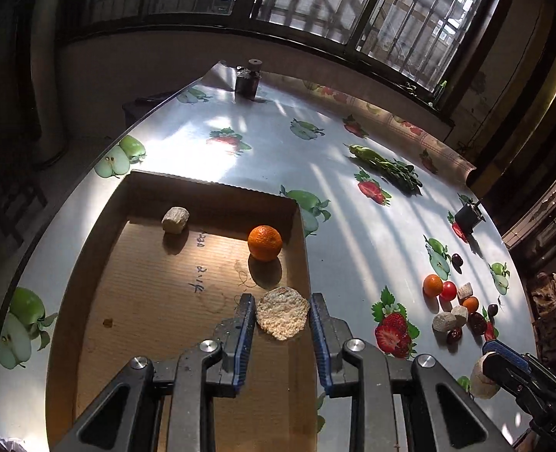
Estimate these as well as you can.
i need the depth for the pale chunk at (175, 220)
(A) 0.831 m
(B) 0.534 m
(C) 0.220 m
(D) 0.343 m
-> C
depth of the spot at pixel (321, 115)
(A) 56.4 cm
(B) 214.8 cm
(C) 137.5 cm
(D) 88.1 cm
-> A
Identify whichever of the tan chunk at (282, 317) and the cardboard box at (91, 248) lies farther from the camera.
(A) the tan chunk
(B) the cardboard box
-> B
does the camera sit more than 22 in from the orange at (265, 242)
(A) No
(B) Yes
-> A
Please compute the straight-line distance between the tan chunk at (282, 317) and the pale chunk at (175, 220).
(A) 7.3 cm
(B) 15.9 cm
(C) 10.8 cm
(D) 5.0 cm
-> B
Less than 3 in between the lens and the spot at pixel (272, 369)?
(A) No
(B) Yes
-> A
